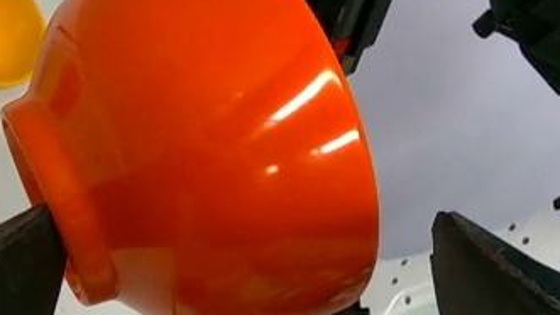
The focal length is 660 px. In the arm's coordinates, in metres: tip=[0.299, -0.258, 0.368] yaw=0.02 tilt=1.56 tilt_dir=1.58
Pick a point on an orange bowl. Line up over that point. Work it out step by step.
Orange bowl: at (185, 129)
Spot straight below the gripper: (248, 221)
Offset right in the image ≈ -0.030 m
Offset up in the image ≈ 0.003 m
Image right, in the arm's axes = (cos(yaw), sin(yaw)) = (cos(0.02), sin(0.02)) = (1.000, 0.020)
Image up, in the arm's axes = (-sin(yaw), cos(yaw)) = (-0.020, 1.000)
Move = offset right × image right + offset up × image up = -0.030 × (1.000, 0.020) + 0.003 × (-0.020, 1.000) = (-0.030, 0.002) m
New position = tip + move = (0.299, -0.258) + (-0.030, 0.002) = (0.269, -0.256) m
Distance to move = √((-0.030)² + 0.002²) = 0.030 m
Lined up before the move (within 0.02 m)? 0.030 ≥ 0.02, so no
